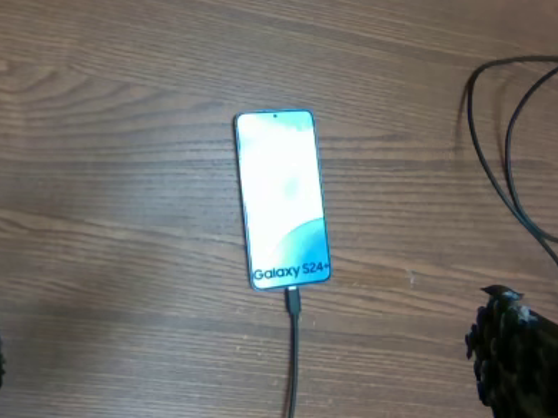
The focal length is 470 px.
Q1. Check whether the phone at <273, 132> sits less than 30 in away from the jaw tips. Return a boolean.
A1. true

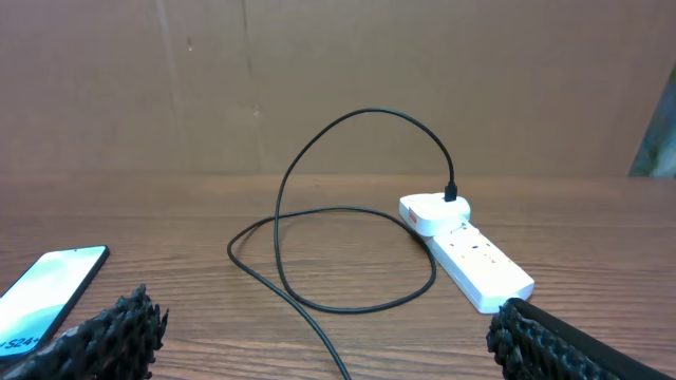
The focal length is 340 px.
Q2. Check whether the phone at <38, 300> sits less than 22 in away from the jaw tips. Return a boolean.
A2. true

